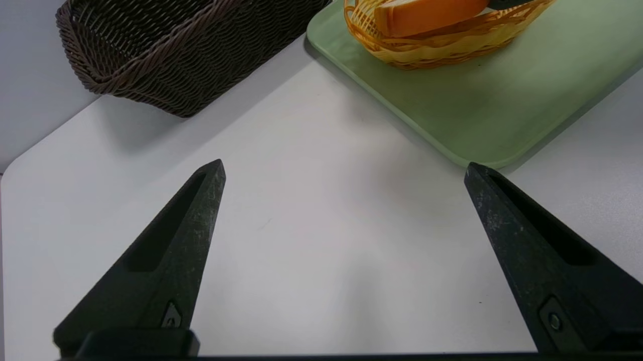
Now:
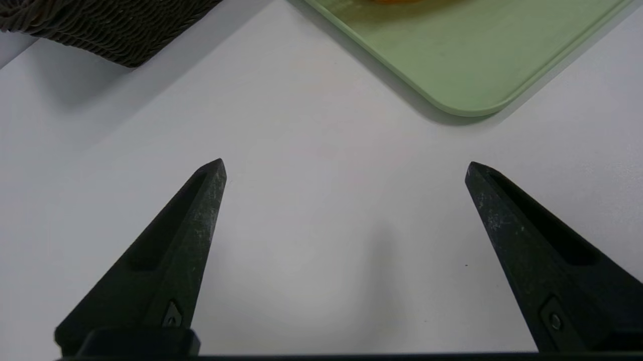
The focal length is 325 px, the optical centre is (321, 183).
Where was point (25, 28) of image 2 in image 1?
[113, 91]
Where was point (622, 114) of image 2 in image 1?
[617, 168]
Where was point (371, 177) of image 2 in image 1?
[394, 219]
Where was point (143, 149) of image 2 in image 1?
hidden
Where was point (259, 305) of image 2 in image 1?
[294, 332]
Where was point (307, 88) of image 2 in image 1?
[338, 140]
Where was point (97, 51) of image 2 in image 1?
[160, 105]
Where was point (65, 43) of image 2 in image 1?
[137, 100]
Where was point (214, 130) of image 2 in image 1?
[256, 174]
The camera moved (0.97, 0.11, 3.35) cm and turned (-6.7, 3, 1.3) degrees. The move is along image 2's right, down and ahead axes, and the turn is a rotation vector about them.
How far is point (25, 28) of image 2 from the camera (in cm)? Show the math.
Match in image 1: (113, 91)
Lens distortion: small
With the camera's turn undone = (113, 91) rotated by (6.7, -3, -1.3) degrees = (76, 49)
Disparity in x = 76 − 25 = 51 px
Pixels from centre = 76 − 321 = -245 px
Depth = (focal length × move right − pixels from centre × move ahead) ÷ disparity = (325 × 0.97 − (-245) × 3.35) ÷ 51 = (315.25 − (-820.75)) ÷ 51 = 1136 ÷ 51 = 22.3 cm
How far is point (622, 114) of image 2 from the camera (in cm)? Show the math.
Match in image 1: (617, 168)
Lens distortion: small
With the camera's turn undone = (617, 168) rotated by (6.7, -3, -1.3) degrees = (590, 125)
Disparity in x = 590 − 622 = -32 px
Pixels from centre = 590 − 321 = 269 px
Depth = (focal length × move right − pixels from centre × move ahead) ÷ disparity = (325 × 0.97 − 269 × 3.35) ÷ (-32) = (315.25 − 901.15) ÷ (-32) = -585.9 ÷ (-32) = 18.3 cm
